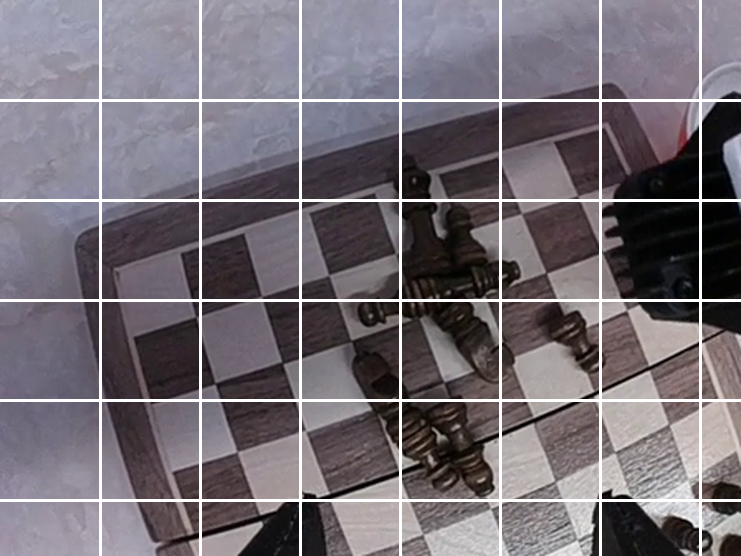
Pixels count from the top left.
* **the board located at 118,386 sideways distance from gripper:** 0.143 metres left
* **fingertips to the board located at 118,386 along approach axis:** 0.107 metres
